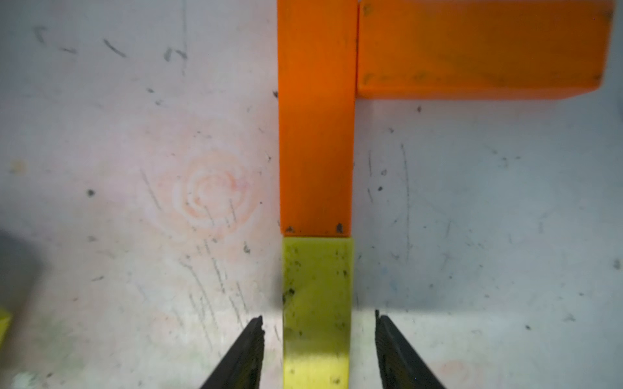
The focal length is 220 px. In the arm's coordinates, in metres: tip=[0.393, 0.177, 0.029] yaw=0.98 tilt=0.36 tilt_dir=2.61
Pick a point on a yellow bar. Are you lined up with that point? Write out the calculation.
Yellow bar: pixel (317, 286)
Where the gripper would land: (315, 326)
Offset right in the picture ≈ 0.001 m
Offset up in the picture ≈ 0.019 m
Picture right, in the arm's axes = (cos(yaw), sin(yaw)) = (cos(0.98), sin(0.98)) = (0.557, 0.830)
Picture up, in the arm's axes = (-sin(yaw), cos(yaw)) = (-0.830, 0.557)
Move = offset right × picture right + offset up × picture up = 0.001 × (0.557, 0.830) + 0.019 × (-0.830, 0.557) = (-0.015, 0.011) m
Goal = tip + move = (0.393, 0.177) + (-0.015, 0.011) = (0.378, 0.188) m
Length of the move = √((-0.015)² + 0.011²) = 0.019 m
Lined up (within 0.02 m)? 0.019 < 0.02, so yes
